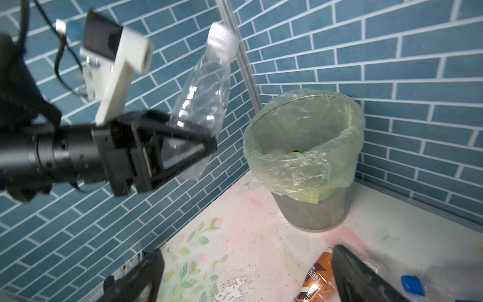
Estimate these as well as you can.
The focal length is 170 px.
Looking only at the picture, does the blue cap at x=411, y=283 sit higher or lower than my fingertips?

lower

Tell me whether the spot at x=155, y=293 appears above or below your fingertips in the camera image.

below

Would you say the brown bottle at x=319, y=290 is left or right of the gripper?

right

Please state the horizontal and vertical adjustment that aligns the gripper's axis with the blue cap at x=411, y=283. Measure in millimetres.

311 mm right, 248 mm down

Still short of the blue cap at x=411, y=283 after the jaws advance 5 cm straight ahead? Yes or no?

yes

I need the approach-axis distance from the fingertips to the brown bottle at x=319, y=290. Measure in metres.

approximately 0.136 m

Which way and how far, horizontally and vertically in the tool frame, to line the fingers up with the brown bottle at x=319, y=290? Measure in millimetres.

155 mm right, 298 mm down

